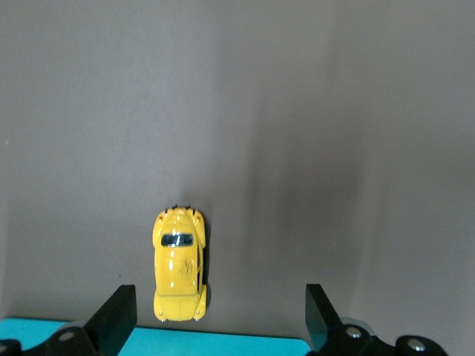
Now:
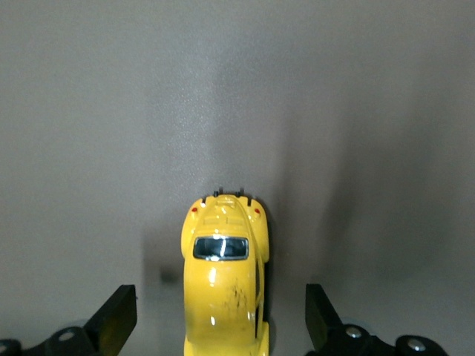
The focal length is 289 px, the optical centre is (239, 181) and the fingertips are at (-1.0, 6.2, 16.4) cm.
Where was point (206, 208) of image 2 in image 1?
[168, 216]
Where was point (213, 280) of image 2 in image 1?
[172, 258]
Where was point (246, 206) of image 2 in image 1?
[191, 215]
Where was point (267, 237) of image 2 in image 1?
[204, 233]
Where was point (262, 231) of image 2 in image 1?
[201, 229]
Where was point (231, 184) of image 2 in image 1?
[182, 202]
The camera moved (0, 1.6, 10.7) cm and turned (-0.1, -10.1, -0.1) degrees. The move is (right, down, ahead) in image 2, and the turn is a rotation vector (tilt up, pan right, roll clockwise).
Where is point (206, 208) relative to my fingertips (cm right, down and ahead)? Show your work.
Same point in image 1: (168, 216)
Lens distortion: small
Corrected for the turn = (168, 216) rotated by (0.1, 10.1, 0.1) degrees = (220, 214)
Disparity in x = 220 − 206 = 14 px
Pixels from centre = 220 − 239 = -19 px
Depth = (focal length × move right − pixels from centre × move ahead) / disparity = (289 × 0 − (-19) × 10.7) / 14 = (0 − (-203.3)) / 14 = 203.3 / 14 = 14.5 cm
Right of the camera = (x − centre x) × depth / focal length = (206 − 239) × 14.5 / 289 = -1.7 cm
Down from the camera = (y − centre y) × depth / focal length = (208 − 181) × 14.5 / 289 = 1.4 cm
Offset = (right, down, depth) − fingertips = (-1.7, 1.4, 14.5) − (-1.0, 6.2, 16.4) = (-0.7, -4.8, -1.9) cm
Is that point where the fingertips would close? no
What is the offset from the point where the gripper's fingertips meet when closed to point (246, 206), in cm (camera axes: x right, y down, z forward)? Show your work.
Same point in image 1: (191, 215)
Lens distortion: small
Corrected for the turn = (191, 215) rotated by (0.1, 10.1, 0.1) degrees = (242, 214)
Disparity in y = 214 − 206 = 8 px, too small to triangulate
Depth by eye ≈ 14.7 cm
Right of the camera = (x − centre x) × depth / focal length = (246 − 239) × 14.7 / 289 = 0.4 cm
Down from the camera = (y − centre y) × depth / focal length = (206 − 181) × 14.7 / 289 = 1.3 cm
Offset = (right, down, depth) − fingertips = (0.4, 1.3, 14.7) − (-1.0, 6.2, 16.4) = (1.4, -4.9, -1.7) cm
Is that point where the fingertips would close? no
